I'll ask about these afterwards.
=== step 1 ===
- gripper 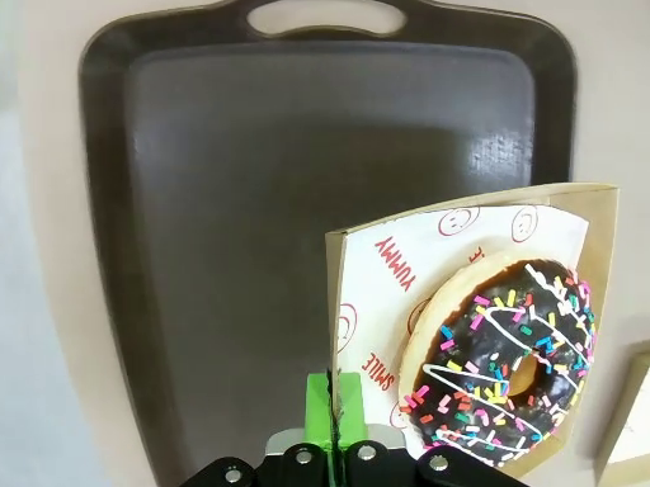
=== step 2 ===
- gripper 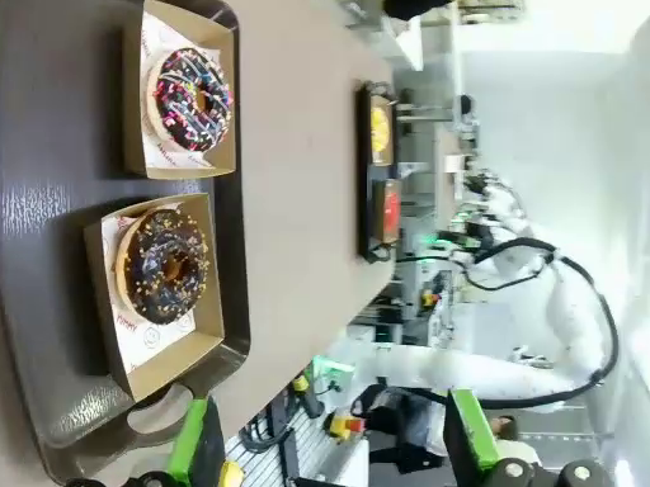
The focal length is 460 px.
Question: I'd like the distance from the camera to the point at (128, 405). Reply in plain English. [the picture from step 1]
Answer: Looking through the camera, the point at (128, 405) is about 326 mm away.

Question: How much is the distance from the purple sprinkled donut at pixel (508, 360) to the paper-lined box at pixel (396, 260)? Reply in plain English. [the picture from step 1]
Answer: Going straight from the purple sprinkled donut at pixel (508, 360) to the paper-lined box at pixel (396, 260) covers 57 mm.

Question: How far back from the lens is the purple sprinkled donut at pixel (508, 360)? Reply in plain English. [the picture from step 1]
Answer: The purple sprinkled donut at pixel (508, 360) has a depth from the camera of 150 mm.

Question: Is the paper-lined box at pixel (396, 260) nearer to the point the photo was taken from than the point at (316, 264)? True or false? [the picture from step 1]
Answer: True.

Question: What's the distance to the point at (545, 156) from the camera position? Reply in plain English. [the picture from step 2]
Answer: From where the picture was taken, the point at (545, 156) is about 4217 mm away.

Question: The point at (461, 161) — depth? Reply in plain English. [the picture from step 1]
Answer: The estimated depth of the point at (461, 161) from the camera is 266 mm.

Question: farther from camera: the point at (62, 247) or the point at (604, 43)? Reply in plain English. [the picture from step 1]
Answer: Between the point at (62, 247) and the point at (604, 43), the greater distance from the camera belongs to the point at (62, 247).

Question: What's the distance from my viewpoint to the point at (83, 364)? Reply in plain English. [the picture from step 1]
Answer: The point at (83, 364) is at a depth of 316 mm.

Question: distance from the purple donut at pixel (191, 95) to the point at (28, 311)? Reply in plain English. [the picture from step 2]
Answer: The real-world distance between the purple donut at pixel (191, 95) and the point at (28, 311) is approximately 213 mm.

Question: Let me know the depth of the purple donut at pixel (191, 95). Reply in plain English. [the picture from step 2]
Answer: In camera coordinates, the purple donut at pixel (191, 95) has a depth of 360 mm.

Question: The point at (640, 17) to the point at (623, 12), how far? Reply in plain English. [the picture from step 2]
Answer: The point at (623, 12) lies at a distance from the point at (640, 17) of about 288 mm.

